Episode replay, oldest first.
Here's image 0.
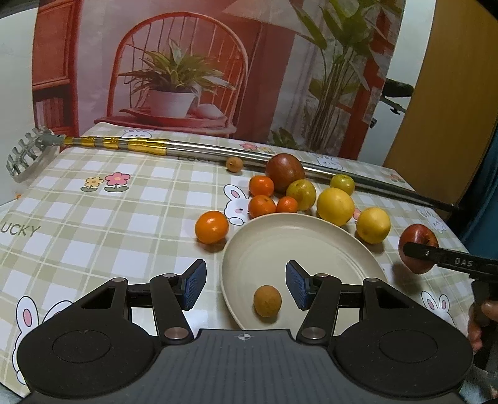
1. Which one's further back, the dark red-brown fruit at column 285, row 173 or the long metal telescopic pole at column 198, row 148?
The long metal telescopic pole
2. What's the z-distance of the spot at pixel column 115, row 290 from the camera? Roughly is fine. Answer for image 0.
Approx. 3 in
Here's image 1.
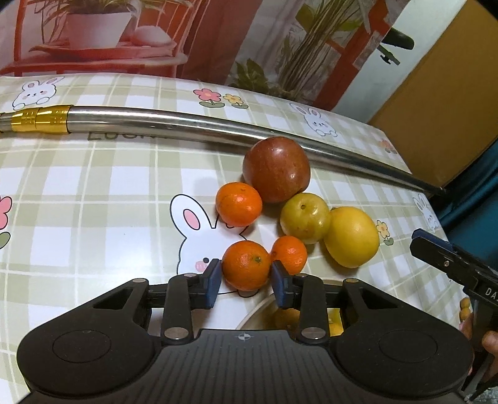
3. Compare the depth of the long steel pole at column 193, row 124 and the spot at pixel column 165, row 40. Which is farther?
The spot at pixel column 165, row 40
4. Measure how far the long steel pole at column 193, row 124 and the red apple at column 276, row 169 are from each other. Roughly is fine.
Approx. 4 in
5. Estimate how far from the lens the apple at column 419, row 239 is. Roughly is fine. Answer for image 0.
Approx. 9 in
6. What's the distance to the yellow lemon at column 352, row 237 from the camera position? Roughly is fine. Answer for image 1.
Approx. 8 in
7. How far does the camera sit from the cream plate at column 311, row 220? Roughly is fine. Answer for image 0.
Approx. 11 in
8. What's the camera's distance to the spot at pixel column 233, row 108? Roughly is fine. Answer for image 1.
Approx. 12 in
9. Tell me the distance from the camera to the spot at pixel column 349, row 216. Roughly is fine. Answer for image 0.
Approx. 12 in
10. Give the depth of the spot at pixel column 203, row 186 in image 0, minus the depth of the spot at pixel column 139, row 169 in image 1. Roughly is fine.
6 in
